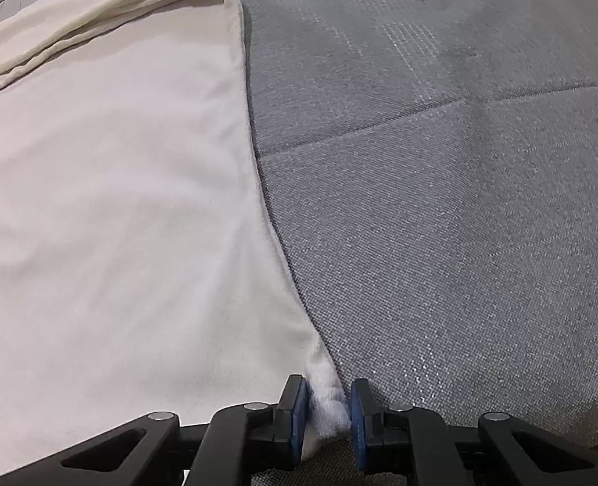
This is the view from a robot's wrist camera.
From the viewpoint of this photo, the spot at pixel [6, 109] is 314 millimetres away.
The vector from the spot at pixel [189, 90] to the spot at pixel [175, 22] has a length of 101 millimetres.
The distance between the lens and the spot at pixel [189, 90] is 261 millimetres.
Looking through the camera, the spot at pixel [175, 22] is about 311 millimetres away.
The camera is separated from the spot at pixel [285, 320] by 181 millimetres.
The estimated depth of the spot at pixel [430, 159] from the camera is 208 millimetres.
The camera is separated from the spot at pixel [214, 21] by 300 millimetres.
